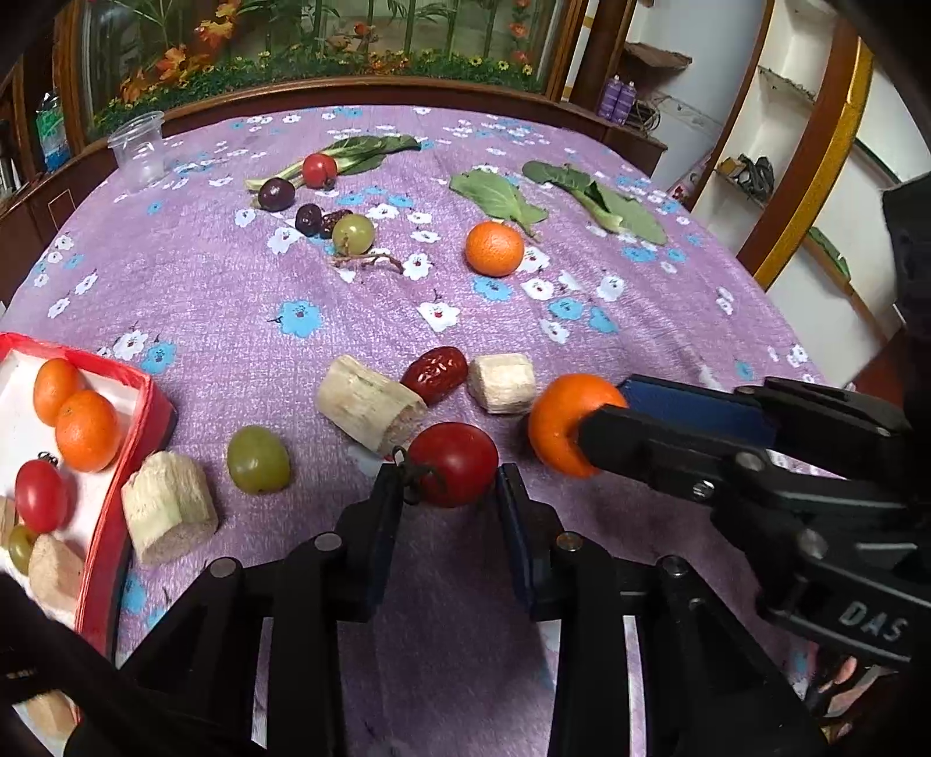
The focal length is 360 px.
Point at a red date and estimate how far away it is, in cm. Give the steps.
Pixel: (436, 372)
Edge pixels: (421, 356), (452, 392)
Size in pixels = sqrt((452 - 421)^2 + (392 - 356)^2) = 48 px
Actual size: about 1.9 cm
Depth = focal length * actual size / size in pixels = 360 * 1.9 / 48 = 14.2 cm
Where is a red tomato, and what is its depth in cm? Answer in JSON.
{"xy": [457, 462], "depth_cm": 10.7}
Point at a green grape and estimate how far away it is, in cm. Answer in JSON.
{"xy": [353, 233], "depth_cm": 19.4}
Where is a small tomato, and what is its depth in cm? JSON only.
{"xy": [318, 169], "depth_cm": 24.5}
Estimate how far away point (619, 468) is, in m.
0.086
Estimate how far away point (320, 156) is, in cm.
24.6
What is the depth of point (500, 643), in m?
0.101
